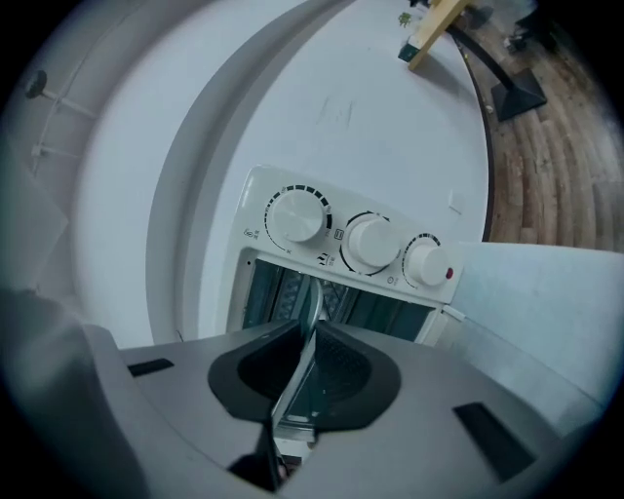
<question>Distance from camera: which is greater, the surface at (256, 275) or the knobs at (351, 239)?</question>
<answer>The more distant is the surface at (256, 275).</answer>
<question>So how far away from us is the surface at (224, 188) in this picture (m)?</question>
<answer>Roughly 0.469 m.</answer>
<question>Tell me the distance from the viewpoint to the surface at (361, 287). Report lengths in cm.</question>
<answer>12.5 cm or so.</answer>
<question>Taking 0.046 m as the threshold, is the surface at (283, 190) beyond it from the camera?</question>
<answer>yes</answer>
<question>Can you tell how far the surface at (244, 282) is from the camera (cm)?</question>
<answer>It's about 12.5 cm away.</answer>
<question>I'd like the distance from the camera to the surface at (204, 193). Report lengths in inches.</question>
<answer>Roughly 18.3 in.</answer>
